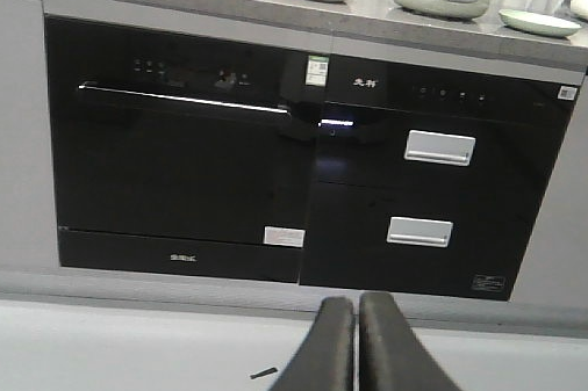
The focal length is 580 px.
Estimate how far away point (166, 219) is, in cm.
146.9
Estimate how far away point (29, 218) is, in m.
1.338
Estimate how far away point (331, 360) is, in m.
0.091
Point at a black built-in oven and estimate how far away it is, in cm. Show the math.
Pixel: (437, 157)
Edges: (315, 169), (541, 196)
Size in pixels = √((541 − 315)² + (196 − 169)²) = 228 px
Physical size ≈ 60.1 cm
Distance from the camera = focal length × physical size / size in pixels = 580 × 60.1 / 228 = 152.9 cm
